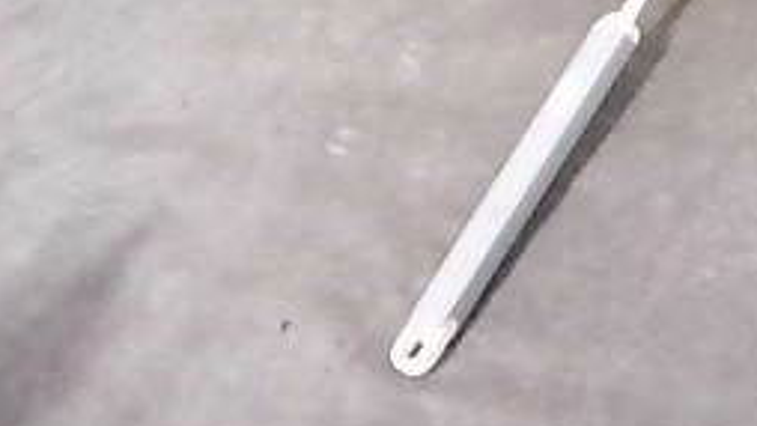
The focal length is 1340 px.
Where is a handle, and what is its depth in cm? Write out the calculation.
Location: (493, 230)
Endpoints: (401, 372), (628, 15)
Size in pixels = √((628 − 401)² + (372 − 15)²) = 423 px
True size ≈ 16.2 cm
Distance from the camera = focal length × true size / size in pixels = 1340 × 16.2 / 423 = 51.3 cm
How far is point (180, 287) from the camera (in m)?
0.571
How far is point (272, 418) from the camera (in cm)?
50.1
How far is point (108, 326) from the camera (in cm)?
57.7
